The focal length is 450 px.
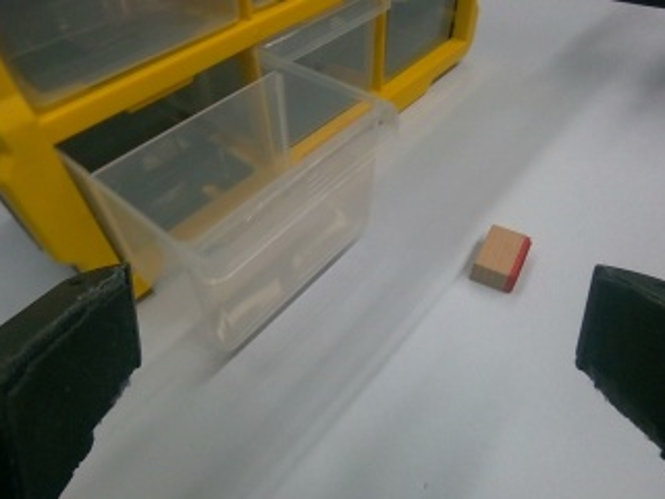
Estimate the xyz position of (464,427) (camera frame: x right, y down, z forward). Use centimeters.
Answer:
(6.2, 8.3, 21.3)

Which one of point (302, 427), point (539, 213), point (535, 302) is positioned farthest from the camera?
point (539, 213)

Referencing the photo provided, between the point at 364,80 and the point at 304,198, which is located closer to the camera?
the point at 304,198

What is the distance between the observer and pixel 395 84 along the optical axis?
1.241 ft

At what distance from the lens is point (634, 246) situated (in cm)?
28.5

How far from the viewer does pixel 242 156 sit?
252 mm

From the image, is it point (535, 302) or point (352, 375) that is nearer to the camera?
point (352, 375)

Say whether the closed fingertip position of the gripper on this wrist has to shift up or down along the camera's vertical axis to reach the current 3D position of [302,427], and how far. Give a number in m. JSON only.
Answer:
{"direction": "down", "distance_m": 0.077}

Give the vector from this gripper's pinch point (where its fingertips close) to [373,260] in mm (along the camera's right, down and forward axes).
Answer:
(19, 0, 169)

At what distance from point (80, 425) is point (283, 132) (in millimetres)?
222

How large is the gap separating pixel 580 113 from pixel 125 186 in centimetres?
36.6

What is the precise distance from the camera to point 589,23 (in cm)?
50.5

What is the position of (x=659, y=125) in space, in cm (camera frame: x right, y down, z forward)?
(26.4, -10.0, 37.1)

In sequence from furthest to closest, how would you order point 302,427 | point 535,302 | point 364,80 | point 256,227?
point 364,80
point 535,302
point 302,427
point 256,227

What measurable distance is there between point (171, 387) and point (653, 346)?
21.3 centimetres

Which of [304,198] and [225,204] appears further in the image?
[225,204]

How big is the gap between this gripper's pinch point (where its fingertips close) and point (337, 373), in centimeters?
13.2

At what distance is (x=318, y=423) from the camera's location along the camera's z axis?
21.6cm

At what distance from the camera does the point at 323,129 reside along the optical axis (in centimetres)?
24.5

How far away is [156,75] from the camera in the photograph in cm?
20.7

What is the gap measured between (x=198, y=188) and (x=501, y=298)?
18.1 centimetres

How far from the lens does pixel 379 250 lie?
288 millimetres

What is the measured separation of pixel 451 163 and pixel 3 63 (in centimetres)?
28.0

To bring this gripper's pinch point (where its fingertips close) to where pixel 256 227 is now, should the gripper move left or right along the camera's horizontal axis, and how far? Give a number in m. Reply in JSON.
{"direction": "left", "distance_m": 0.034}

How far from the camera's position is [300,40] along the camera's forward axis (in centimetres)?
26.3

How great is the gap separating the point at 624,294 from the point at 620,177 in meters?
0.301

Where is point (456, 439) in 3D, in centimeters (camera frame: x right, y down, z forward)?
(5.7, 8.8, 20.9)
